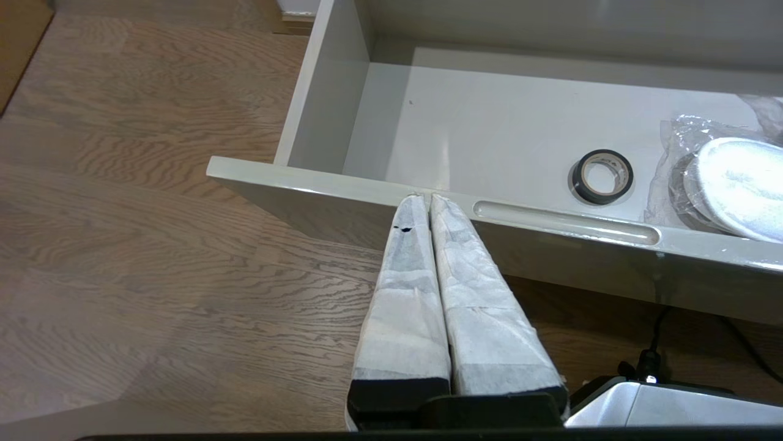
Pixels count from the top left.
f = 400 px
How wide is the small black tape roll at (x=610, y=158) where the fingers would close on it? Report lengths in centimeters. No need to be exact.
7 centimeters

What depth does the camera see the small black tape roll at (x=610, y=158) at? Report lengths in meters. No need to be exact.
0.48 meters

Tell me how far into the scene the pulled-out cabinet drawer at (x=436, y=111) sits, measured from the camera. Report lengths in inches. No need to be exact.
21 inches

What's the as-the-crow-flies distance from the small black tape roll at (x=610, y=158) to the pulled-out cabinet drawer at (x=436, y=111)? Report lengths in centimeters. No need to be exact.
23 centimeters

